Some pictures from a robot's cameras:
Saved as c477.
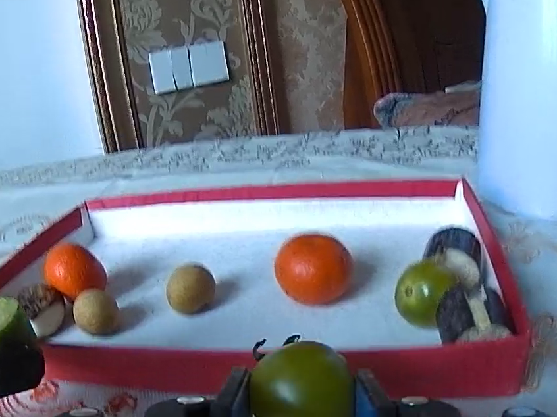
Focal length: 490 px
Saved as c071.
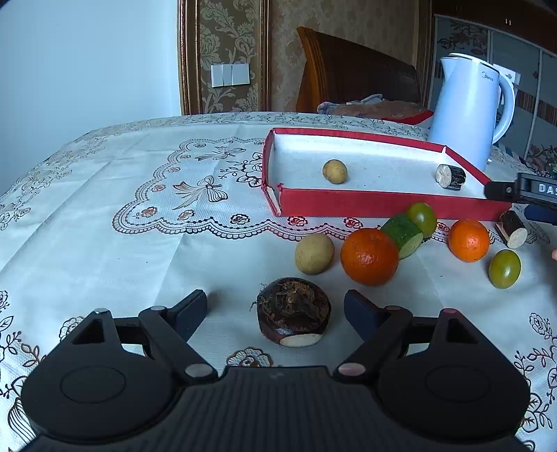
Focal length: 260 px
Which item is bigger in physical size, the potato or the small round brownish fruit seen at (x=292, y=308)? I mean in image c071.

The small round brownish fruit.

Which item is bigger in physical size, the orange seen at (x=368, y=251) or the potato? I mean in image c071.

The orange.

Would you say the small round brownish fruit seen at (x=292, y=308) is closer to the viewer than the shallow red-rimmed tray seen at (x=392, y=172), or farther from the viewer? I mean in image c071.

Closer.

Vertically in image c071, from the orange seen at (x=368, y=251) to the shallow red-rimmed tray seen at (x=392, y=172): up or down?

Up.

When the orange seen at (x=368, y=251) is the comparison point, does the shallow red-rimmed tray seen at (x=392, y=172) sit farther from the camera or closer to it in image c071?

Farther.

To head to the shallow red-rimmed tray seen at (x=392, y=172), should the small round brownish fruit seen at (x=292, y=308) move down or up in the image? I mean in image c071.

Up.

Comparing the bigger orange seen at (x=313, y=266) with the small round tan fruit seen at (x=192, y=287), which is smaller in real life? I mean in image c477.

The small round tan fruit.

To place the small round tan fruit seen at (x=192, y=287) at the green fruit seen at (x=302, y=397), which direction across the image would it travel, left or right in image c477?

Right.

